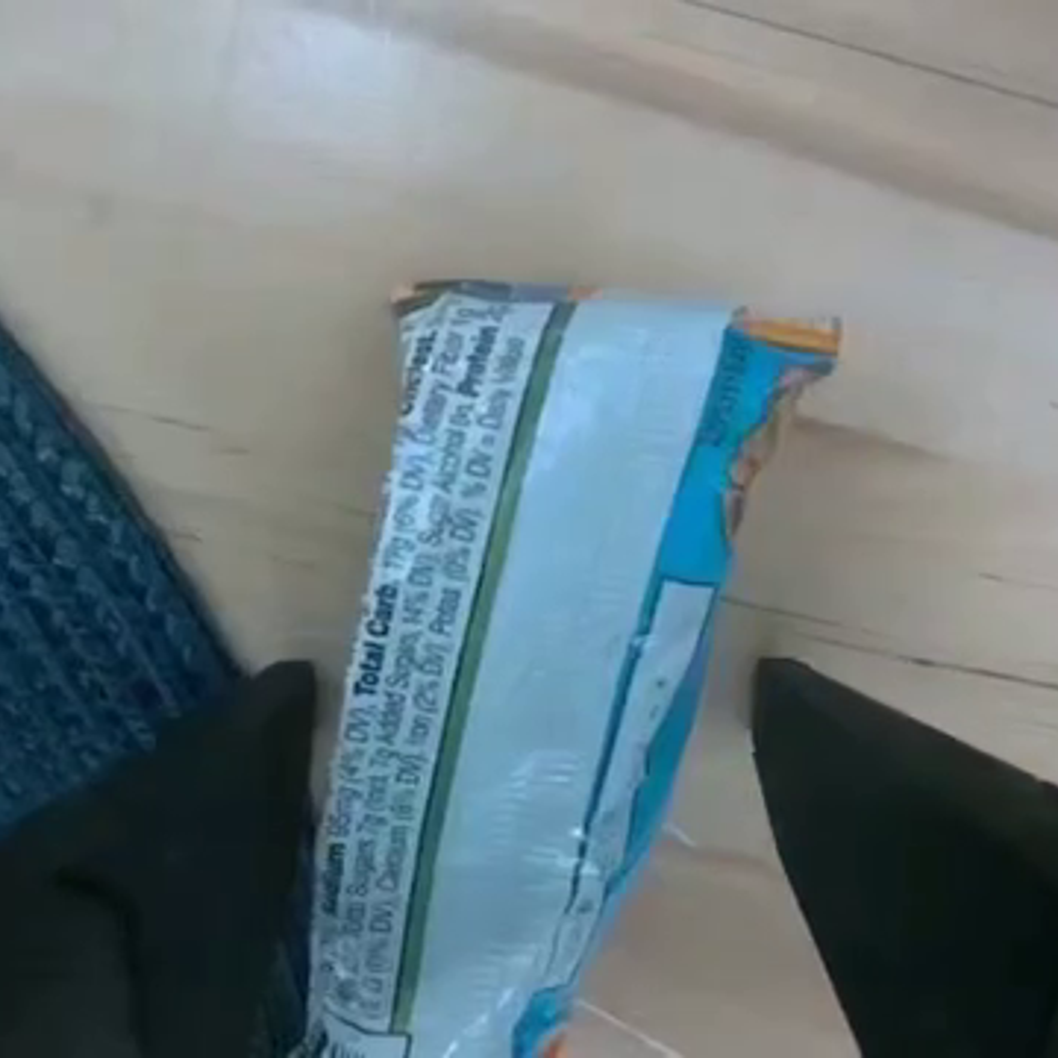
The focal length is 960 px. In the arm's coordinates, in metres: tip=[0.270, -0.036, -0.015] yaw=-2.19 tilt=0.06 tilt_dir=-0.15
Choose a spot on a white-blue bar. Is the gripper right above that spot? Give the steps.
White-blue bar: at (545, 648)
Where the gripper would land: (532, 699)
Gap right in the image ~ -0.001 m
Gap up in the image ~ 0.015 m
Image right, in the arm's axes = (cos(yaw), sin(yaw)) = (cos(-2.19), sin(-2.19)) = (-0.580, -0.814)
Image up, in the arm's axes = (-sin(yaw), cos(yaw)) = (0.814, -0.580)
Move = gap right * image right + gap up * image up = -0.001 * (-0.580, -0.814) + 0.015 * (0.814, -0.580) = (0.013, -0.008) m
New position = tip + move = (0.270, -0.036) + (0.013, -0.008) = (0.283, -0.044) m
Distance to move = sqrt(0.013**2 + (-0.008)**2) = 0.015 m
Lined up (within 0.02 m)? 0.015 < 0.02, so yes
